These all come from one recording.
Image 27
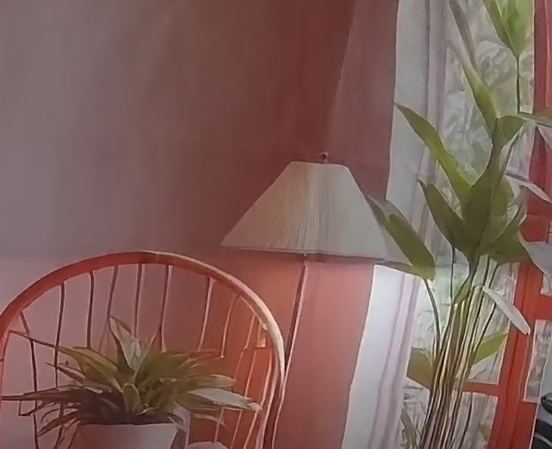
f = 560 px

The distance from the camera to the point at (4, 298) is 61.7cm.
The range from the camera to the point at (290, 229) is 73.1cm.
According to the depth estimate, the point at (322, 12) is 70.5cm from the camera.
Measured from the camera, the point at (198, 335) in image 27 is 71.9cm away.
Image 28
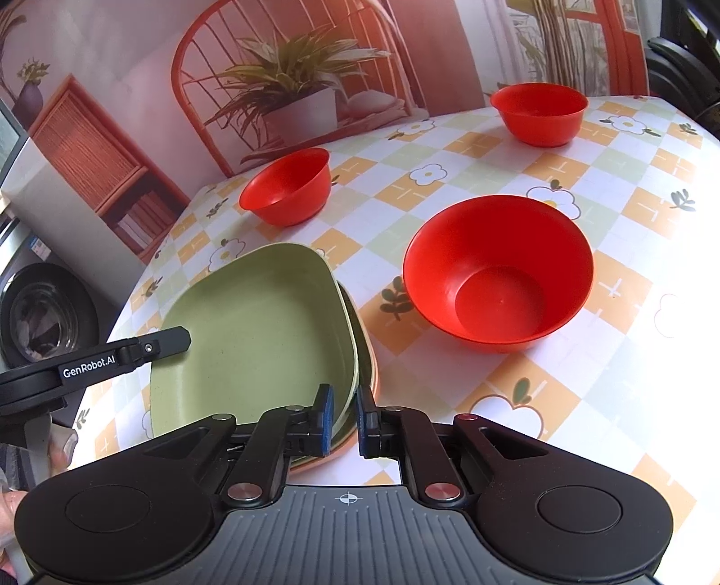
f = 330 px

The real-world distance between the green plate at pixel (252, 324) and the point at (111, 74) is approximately 61.1cm.
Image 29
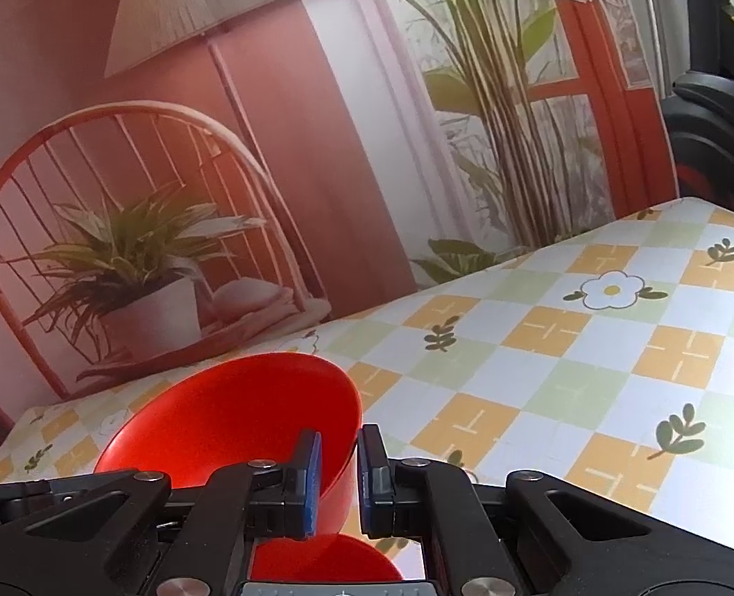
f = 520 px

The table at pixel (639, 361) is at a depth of 32.1cm.
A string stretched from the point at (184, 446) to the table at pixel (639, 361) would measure 29.1cm.
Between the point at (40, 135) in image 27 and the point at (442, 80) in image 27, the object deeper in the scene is the point at (442, 80) in image 27.
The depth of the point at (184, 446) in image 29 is 19.5cm.
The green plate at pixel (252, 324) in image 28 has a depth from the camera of 20.1cm.
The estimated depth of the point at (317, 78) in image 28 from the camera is 48.1cm.
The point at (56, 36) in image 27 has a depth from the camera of 59.4cm.
